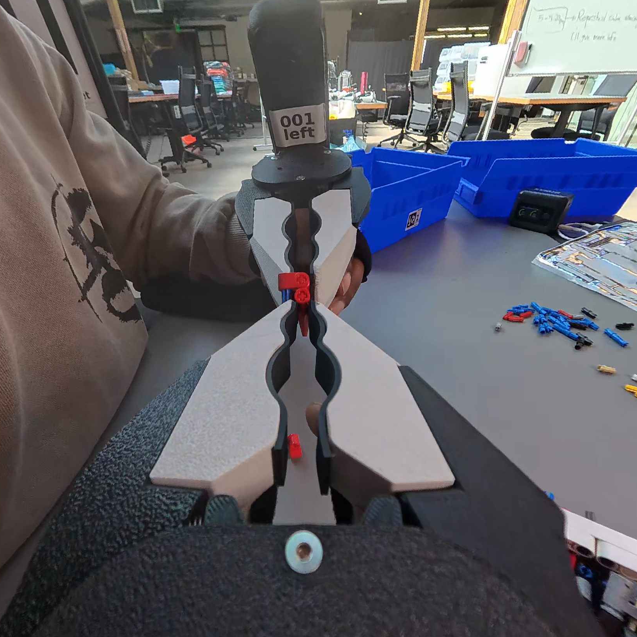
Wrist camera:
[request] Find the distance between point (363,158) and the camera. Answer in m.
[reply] Close to 0.674 m.
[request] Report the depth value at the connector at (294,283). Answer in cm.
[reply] I'd say 14.7 cm.
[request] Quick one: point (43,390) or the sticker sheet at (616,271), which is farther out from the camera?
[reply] The sticker sheet at (616,271) lies farther out.
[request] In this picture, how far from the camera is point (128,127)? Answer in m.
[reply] 3.046 m, roughly.
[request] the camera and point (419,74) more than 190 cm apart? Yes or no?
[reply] yes
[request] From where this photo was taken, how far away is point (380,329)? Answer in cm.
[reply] The camera is 34.5 cm from point (380,329).
